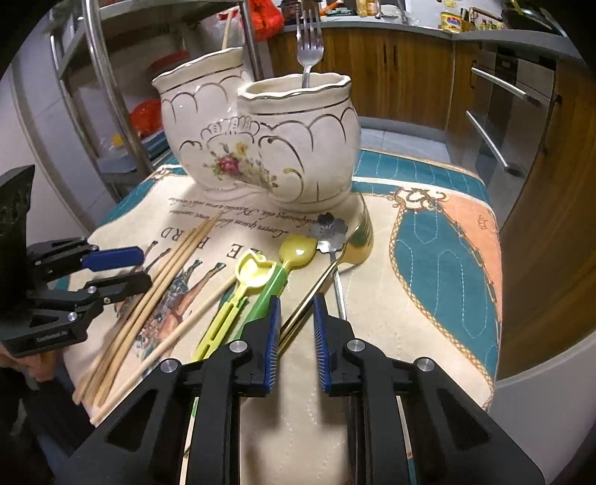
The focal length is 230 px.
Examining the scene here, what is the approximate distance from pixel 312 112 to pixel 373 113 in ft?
4.996

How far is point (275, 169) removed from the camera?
14.7cm

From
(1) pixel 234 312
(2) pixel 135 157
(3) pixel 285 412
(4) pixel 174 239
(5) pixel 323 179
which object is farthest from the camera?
(2) pixel 135 157

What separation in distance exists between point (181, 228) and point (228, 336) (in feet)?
0.397

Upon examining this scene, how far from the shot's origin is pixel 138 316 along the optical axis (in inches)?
5.43

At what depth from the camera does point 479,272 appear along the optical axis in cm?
12.4

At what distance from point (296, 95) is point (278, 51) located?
5.317 feet

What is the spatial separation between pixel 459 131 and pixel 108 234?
139.8 cm

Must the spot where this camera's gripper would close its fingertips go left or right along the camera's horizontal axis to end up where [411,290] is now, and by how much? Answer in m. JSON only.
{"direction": "right", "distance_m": 0.069}

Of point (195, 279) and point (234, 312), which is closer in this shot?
point (234, 312)

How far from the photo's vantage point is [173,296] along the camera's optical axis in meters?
0.147

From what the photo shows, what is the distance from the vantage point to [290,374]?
10.8cm

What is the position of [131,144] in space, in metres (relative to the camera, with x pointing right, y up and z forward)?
(-0.353, 0.216, 0.355)

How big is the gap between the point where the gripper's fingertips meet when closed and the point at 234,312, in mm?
39

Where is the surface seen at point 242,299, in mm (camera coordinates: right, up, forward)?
(-35, -33, 136)

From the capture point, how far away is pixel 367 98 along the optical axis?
1.230m

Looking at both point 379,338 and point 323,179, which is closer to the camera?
point 379,338

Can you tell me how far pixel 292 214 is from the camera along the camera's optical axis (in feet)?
0.609

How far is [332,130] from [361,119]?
1.542 meters

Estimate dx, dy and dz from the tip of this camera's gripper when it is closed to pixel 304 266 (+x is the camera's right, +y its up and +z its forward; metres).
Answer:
(0.003, 0.024, 0.023)

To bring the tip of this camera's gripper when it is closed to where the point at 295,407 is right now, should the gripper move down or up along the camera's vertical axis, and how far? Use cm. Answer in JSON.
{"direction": "down", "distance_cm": 4.5}

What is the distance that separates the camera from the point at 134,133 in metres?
0.347

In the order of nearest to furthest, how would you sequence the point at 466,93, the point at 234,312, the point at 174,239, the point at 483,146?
1. the point at 234,312
2. the point at 174,239
3. the point at 483,146
4. the point at 466,93

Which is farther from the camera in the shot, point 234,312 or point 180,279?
point 180,279

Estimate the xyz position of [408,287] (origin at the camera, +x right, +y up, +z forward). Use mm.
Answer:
(69, -25, 130)

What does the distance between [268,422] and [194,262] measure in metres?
0.125

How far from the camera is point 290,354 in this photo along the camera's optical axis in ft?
0.378
